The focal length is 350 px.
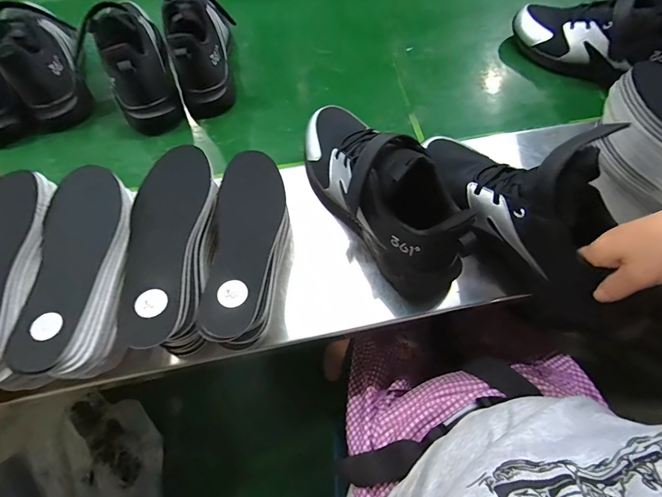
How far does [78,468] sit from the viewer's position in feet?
2.511

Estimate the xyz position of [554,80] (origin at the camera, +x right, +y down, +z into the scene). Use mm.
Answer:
(389, -292, 585)

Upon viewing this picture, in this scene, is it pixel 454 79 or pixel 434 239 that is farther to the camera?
pixel 454 79

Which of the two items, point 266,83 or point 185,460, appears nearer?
point 266,83

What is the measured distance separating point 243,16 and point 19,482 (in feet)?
2.344

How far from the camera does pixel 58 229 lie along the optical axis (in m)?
0.341

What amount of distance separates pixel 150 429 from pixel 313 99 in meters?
0.932

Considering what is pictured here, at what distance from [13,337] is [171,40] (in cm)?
37.3

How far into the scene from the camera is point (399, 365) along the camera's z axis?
0.485 m

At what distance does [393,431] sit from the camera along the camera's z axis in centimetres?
39.0

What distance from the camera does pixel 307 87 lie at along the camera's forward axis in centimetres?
57.4

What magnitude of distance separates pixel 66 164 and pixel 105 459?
0.669 metres

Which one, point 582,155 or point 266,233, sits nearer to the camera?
point 582,155

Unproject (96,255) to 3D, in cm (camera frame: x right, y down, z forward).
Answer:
(-22.2, 0.6, 33.2)

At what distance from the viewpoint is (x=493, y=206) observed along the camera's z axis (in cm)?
35.8

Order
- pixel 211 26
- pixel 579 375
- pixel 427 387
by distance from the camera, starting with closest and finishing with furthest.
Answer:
pixel 427 387 < pixel 579 375 < pixel 211 26

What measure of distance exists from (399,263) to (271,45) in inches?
19.06

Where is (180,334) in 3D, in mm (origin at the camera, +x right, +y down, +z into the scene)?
(-141, 80, 329)

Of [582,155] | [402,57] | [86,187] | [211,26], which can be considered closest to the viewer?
[582,155]

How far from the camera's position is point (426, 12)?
0.634 meters

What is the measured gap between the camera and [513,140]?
48.9cm

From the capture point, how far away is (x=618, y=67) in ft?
1.766

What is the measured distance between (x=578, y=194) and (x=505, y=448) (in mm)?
230
